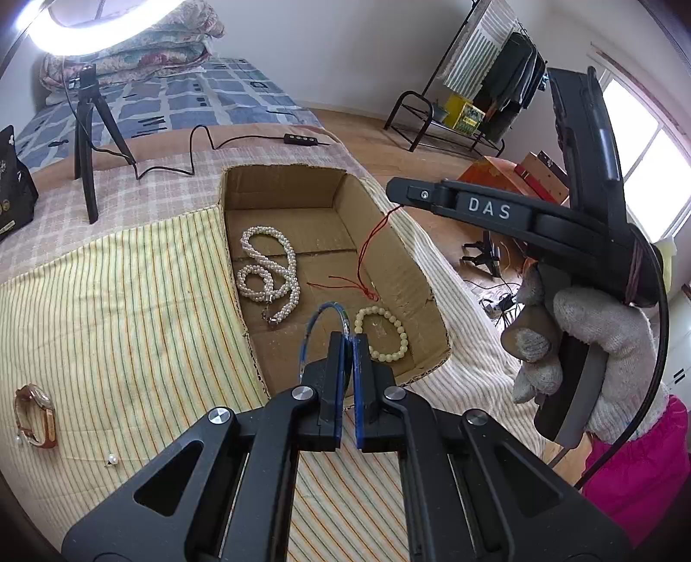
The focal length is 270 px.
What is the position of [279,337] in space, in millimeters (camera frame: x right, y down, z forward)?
(-59, 57, 226)

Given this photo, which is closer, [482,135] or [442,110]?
[442,110]

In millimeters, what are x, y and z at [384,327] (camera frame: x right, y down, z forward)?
(39, 57, 271)

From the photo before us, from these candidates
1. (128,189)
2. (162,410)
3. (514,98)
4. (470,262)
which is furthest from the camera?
(514,98)

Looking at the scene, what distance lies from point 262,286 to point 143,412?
16.5 centimetres

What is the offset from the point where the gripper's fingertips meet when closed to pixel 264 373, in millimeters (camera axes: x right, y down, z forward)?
(-67, 48, 72)

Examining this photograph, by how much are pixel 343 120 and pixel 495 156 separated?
1942 millimetres

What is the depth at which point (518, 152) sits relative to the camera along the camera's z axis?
2220mm

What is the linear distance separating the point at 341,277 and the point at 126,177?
1.131 ft

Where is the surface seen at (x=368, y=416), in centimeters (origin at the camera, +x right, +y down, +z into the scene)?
(0.7, 4.3, 7.2)

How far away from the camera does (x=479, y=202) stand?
0.334 feet

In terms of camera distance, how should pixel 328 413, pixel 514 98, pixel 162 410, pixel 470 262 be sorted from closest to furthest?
1. pixel 328 413
2. pixel 162 410
3. pixel 470 262
4. pixel 514 98

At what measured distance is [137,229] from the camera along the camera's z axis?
22.9 centimetres

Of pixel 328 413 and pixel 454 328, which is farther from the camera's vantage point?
pixel 454 328

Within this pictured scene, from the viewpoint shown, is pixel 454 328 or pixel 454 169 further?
pixel 454 169

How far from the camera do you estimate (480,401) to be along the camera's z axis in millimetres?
258

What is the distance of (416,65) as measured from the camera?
1.552 m

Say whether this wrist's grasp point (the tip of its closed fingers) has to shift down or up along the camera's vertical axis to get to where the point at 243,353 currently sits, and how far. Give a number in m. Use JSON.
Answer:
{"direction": "down", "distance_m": 0.034}

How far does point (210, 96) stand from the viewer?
21.69 inches

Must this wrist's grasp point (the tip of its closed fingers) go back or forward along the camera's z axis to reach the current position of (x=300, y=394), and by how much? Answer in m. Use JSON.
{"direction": "back", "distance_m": 0.054}

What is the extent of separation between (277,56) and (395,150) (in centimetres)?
94.8

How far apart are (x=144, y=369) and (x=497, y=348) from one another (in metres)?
0.422

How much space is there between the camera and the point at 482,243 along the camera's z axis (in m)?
1.062

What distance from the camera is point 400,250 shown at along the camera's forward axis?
27.9 centimetres

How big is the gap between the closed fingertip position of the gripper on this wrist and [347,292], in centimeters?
15.7

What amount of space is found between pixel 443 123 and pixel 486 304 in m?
1.562

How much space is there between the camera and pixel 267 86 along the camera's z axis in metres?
0.747
